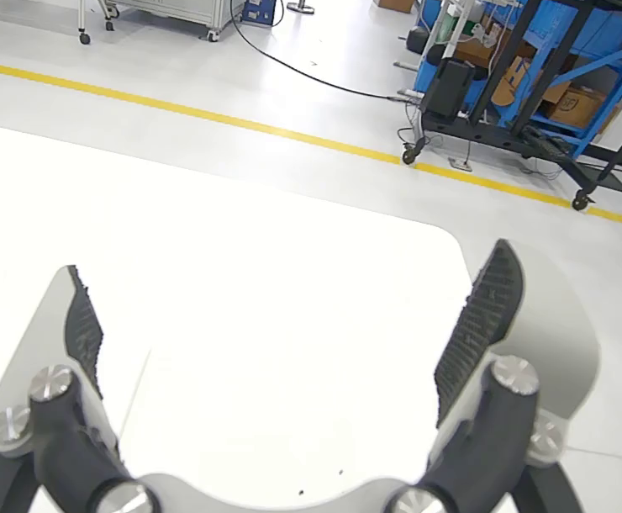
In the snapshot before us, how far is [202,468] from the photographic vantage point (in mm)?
265

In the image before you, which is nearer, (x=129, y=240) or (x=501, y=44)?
(x=129, y=240)

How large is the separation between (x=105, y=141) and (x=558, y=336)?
194.1 centimetres

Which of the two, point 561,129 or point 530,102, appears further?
point 561,129

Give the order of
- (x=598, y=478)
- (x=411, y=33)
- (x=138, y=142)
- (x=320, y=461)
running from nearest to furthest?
(x=320, y=461) → (x=598, y=478) → (x=138, y=142) → (x=411, y=33)

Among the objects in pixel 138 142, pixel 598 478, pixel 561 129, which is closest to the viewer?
pixel 598 478

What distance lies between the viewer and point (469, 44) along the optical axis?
2744 mm

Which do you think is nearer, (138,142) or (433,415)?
(433,415)

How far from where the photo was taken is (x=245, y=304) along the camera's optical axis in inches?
14.49

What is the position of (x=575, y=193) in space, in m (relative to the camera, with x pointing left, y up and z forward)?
(-1.452, 0.341, 2.315)

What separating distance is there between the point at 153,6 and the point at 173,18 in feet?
0.831

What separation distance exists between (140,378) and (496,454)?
0.277m

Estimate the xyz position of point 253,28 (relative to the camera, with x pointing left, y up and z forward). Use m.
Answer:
(0.440, 1.945, 3.330)

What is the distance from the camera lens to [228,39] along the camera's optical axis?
2.981 meters

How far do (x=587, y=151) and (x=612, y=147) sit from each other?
0.171 m

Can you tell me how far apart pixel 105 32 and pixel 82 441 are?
3.235 meters

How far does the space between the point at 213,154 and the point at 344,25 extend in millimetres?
2981

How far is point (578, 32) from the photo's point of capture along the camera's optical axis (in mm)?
1980

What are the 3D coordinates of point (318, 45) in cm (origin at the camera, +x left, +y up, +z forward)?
(-10.5, 174.9, 331.7)

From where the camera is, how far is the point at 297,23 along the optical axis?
3.716m

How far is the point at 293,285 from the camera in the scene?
15.75 inches

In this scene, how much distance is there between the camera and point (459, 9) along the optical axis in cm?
271.6

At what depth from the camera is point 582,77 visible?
99.56 inches
